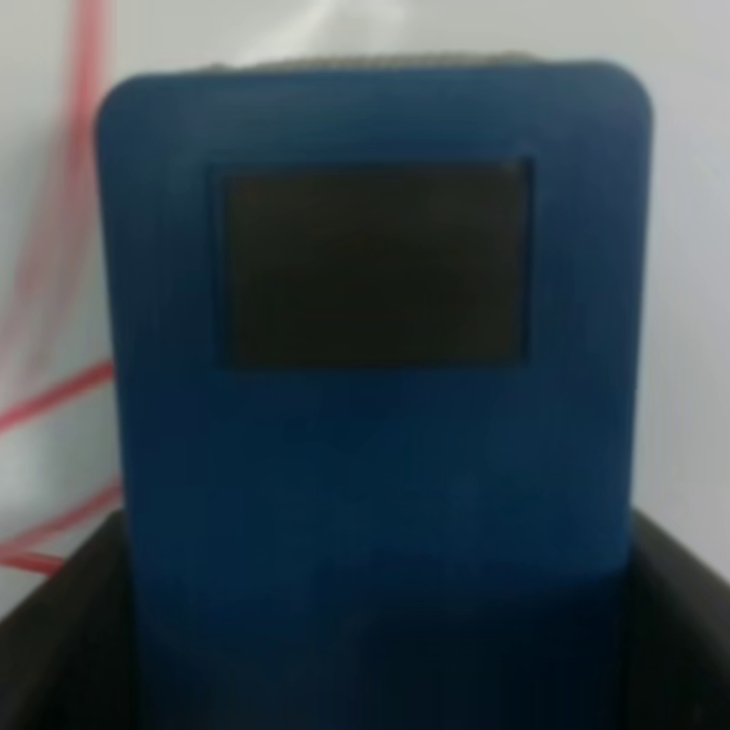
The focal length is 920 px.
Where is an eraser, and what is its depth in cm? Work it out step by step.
Pixel: (374, 303)
Opposite edges: (117, 393), (634, 393)
Apparent size = 634 - 117 = 517 px
Physical size: about 5.0 cm
Depth = focal length * physical size / apparent size = 920 * 5.0 / 517 = 8.9 cm
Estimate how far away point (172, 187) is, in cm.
8.5
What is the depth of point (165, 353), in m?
0.089
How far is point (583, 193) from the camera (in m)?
0.085
